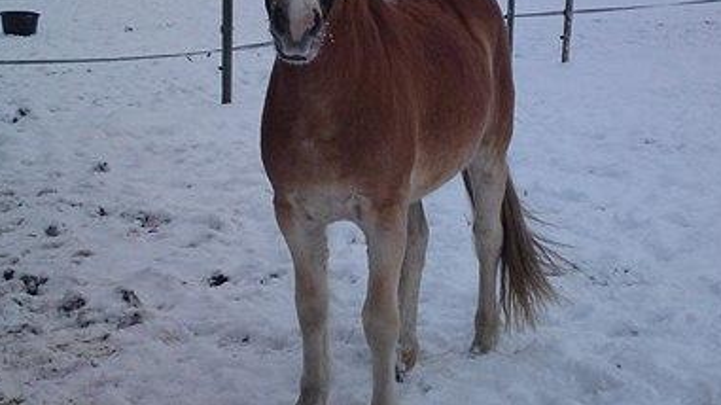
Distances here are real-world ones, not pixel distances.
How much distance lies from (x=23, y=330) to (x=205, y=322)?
2.53 ft

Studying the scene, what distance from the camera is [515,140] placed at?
778 cm

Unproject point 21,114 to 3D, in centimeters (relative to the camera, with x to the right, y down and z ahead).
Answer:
(-305, -80, 806)

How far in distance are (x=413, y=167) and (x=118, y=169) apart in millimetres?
4052

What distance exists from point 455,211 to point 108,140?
3.16 metres

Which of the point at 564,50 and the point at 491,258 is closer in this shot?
the point at 491,258

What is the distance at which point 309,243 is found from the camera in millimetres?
3112

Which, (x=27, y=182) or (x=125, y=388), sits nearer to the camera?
(x=125, y=388)

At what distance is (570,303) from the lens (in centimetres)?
429

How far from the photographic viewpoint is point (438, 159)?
3.33 m

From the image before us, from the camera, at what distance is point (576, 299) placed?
4.34 meters

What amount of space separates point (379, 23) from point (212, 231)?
2445 millimetres

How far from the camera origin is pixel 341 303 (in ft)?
14.2

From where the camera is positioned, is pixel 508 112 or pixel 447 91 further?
pixel 508 112

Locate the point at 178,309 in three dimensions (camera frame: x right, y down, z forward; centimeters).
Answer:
(-85, 50, 418)

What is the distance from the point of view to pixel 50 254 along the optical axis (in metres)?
4.80

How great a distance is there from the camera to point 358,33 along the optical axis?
2943mm

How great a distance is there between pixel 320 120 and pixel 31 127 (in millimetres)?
5499

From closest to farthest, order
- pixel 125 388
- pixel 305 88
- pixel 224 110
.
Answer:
pixel 305 88
pixel 125 388
pixel 224 110

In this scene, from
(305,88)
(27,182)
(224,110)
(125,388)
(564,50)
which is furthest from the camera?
(564,50)

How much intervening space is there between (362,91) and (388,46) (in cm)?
29

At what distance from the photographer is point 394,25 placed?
3.23 meters

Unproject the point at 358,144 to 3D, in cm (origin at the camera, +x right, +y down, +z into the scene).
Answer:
(0, -19, 286)
